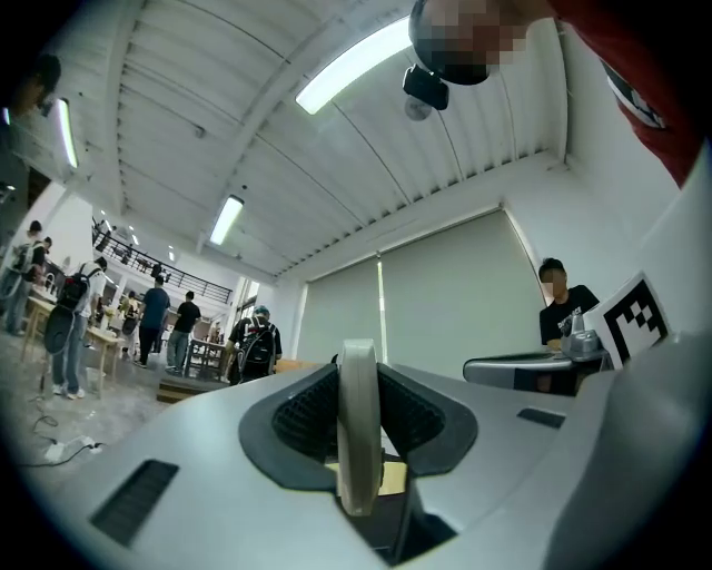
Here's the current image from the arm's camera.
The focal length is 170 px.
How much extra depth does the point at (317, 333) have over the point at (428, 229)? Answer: ~0.80m
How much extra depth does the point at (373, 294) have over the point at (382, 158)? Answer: ~0.93m
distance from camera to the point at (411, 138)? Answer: ~1.42m
